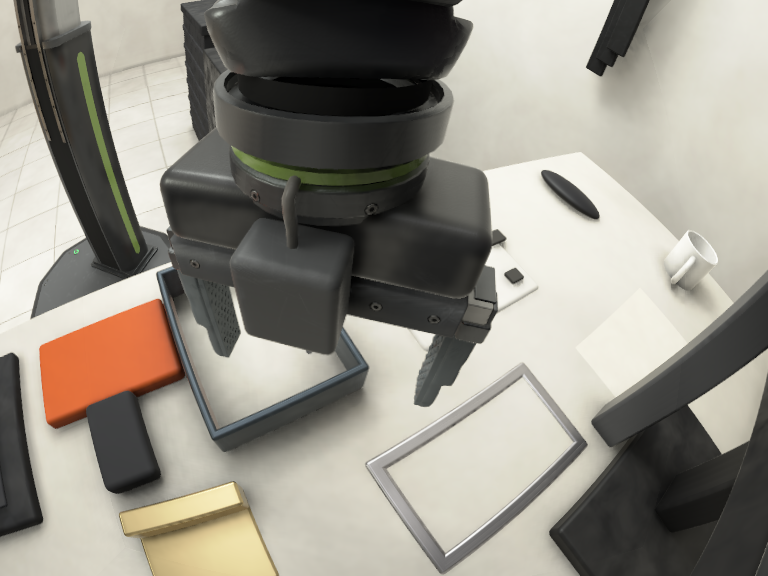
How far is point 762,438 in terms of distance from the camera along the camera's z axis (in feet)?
0.558

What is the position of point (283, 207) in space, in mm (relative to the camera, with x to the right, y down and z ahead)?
(-25, -20, 91)

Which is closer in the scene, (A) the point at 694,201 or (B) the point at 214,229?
(B) the point at 214,229

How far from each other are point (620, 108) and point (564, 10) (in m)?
0.392

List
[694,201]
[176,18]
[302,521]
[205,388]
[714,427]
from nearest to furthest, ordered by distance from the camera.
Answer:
[302,521]
[205,388]
[714,427]
[694,201]
[176,18]

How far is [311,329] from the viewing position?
4.38 inches

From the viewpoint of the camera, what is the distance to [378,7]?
0.075 m

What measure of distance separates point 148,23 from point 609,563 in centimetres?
369.7

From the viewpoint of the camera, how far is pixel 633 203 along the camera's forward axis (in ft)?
2.191

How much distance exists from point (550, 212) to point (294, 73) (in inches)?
22.59

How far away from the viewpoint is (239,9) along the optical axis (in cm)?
6.6

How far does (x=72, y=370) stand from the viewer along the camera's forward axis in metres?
0.267

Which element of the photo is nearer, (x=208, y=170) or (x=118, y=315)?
(x=208, y=170)

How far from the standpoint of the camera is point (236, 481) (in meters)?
0.264

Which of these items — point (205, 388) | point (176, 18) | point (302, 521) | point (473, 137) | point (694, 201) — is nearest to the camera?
point (302, 521)

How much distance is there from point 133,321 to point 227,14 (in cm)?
33.5

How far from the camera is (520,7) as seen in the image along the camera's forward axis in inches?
42.50

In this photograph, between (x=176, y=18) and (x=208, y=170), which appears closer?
(x=208, y=170)

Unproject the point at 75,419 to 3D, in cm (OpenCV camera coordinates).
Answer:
(-27.7, 11.8, 25.2)

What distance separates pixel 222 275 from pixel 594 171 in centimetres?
80.9

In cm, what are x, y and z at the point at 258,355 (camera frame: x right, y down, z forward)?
(-11.6, 6.2, 33.7)

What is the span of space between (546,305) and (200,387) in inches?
15.24

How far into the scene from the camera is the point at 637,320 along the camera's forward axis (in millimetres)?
456
